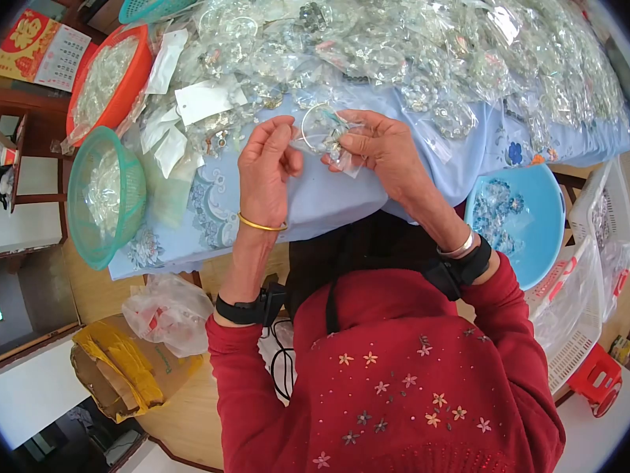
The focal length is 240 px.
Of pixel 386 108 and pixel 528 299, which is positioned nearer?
pixel 386 108

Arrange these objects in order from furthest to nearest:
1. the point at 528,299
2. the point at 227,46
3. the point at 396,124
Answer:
the point at 528,299 > the point at 227,46 > the point at 396,124

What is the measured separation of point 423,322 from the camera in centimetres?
26.6

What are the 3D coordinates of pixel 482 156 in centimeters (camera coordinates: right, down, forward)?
(23.5, -11.2, 26.6)

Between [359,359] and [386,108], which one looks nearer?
[359,359]

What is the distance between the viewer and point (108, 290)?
1331mm

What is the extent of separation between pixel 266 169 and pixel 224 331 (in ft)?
0.710

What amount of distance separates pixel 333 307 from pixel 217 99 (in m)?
0.366

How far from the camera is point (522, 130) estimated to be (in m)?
0.255

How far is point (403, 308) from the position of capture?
339 mm

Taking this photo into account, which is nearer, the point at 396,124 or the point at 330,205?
the point at 396,124

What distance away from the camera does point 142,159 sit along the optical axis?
0.340 metres

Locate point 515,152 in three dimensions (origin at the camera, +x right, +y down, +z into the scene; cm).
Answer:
(31.6, -13.1, 26.4)

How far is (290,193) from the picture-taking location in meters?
0.321

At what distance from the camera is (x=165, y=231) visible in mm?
359

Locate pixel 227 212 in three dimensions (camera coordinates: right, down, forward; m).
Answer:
(-0.129, -0.035, 0.337)

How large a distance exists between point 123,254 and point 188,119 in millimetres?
312

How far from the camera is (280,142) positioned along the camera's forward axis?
24.5 cm

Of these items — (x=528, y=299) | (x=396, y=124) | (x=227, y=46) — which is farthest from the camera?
(x=528, y=299)

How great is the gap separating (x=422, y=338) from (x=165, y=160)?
440 millimetres

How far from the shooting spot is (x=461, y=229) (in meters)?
0.241

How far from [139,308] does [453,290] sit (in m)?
0.711

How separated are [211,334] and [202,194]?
0.689 ft
